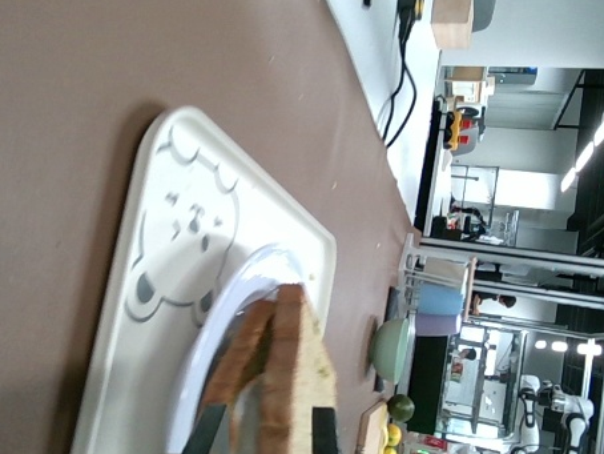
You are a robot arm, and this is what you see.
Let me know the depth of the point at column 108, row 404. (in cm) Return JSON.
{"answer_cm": 24.3}

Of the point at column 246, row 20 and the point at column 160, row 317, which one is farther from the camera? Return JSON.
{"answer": "point at column 246, row 20"}

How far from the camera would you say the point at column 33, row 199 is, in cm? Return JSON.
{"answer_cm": 19.4}

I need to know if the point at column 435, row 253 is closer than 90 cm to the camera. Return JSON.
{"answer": false}

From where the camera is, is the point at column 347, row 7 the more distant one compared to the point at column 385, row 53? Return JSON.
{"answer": false}

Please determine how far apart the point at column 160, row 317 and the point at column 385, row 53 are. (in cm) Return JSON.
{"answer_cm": 62.7}

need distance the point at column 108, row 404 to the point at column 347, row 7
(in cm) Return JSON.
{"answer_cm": 47.7}

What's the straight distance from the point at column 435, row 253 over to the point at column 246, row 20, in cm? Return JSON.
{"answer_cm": 108.1}

